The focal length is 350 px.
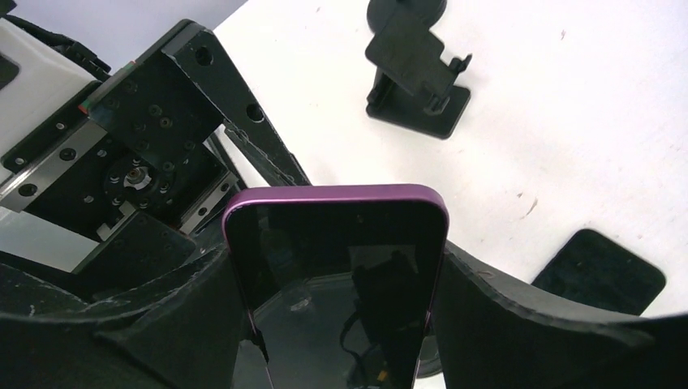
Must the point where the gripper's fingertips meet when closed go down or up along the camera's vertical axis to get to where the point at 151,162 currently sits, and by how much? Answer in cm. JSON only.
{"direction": "up", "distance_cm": 3.4}

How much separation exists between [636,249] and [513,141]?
0.484 ft

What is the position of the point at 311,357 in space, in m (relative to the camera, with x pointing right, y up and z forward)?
(-0.013, -0.063, 0.138)

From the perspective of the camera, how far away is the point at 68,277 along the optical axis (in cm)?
16.4

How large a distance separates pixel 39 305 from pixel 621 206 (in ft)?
1.355

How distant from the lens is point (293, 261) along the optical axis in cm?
11.4

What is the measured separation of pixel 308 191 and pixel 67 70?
112 mm

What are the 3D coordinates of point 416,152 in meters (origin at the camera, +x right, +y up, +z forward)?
(0.084, 0.052, 0.411)

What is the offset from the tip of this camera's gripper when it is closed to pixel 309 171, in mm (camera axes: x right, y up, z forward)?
(-44, 52, 306)

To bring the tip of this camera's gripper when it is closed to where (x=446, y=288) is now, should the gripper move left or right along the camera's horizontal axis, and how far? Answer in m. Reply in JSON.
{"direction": "right", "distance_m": 0.036}

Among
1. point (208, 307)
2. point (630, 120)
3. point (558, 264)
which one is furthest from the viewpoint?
point (630, 120)

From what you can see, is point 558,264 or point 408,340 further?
point 558,264

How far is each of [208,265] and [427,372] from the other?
0.918ft

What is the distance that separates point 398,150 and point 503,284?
0.338m

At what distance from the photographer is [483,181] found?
1.213 feet

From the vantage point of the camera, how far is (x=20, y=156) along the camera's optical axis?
13.7 cm

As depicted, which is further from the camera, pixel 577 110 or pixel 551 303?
pixel 577 110

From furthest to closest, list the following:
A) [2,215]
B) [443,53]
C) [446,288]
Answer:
1. [443,53]
2. [2,215]
3. [446,288]

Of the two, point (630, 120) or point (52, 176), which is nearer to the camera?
point (52, 176)

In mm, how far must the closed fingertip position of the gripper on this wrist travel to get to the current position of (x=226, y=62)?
93

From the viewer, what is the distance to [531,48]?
0.410 metres

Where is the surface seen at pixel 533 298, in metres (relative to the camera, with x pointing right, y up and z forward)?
(0.046, -0.024, 0.084)

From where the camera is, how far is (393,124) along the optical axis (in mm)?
437

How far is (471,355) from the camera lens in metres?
0.101

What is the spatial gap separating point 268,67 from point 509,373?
0.566 m

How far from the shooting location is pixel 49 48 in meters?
0.132

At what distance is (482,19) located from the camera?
1.478 feet
